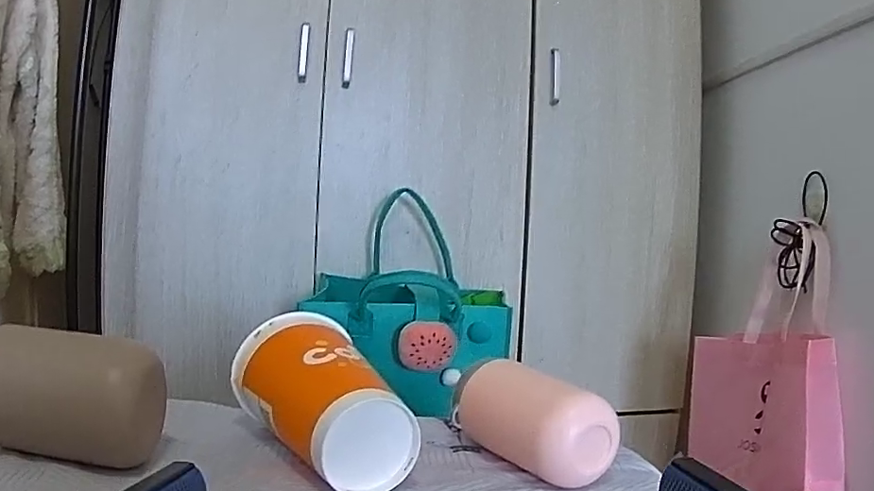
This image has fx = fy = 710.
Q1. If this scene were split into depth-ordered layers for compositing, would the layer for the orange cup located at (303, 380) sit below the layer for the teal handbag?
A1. no

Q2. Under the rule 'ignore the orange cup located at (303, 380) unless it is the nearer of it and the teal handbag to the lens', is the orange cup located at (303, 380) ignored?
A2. no

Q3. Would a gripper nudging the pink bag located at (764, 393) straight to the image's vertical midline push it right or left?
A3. left

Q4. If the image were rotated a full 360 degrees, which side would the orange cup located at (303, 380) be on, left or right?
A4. left

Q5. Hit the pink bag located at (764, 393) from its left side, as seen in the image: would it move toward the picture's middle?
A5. no

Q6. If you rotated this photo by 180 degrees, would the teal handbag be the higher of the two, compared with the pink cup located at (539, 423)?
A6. no

